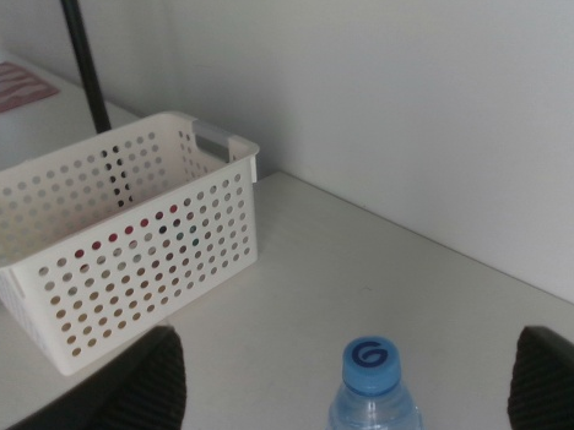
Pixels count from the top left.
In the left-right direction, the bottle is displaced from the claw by 2.2 centimetres right.
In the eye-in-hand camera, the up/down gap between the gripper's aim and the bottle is 13.3 centimetres down.
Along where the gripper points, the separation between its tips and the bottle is 14.6 centimetres.
